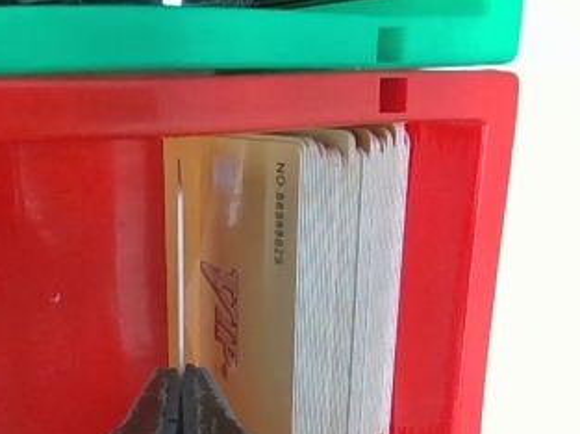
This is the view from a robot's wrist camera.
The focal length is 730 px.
### Compute the depth of the credit card at (178, 256) in camera coordinates. Roughly is fine. Spell it out.
twenty-two centimetres

### Is the red bin at (56, 108) less than 20 centimetres out from the lens?
yes

### How far away does the spot at pixel (304, 249) sit from the point where this was shot? Roughly is fine. Spell it out.
eighteen centimetres

### How much more distant than the spot at pixel (393, 114) is the spot at pixel (360, 431)? Roughly is fine. Spell it out.
four centimetres

### How far is the red bin at (56, 108) located from the credit card at (178, 256)? Roughly is fine. Spell it out.
ten centimetres

### Which is further off, the spot at pixel (86, 401) or the spot at pixel (23, 69)?
the spot at pixel (86, 401)

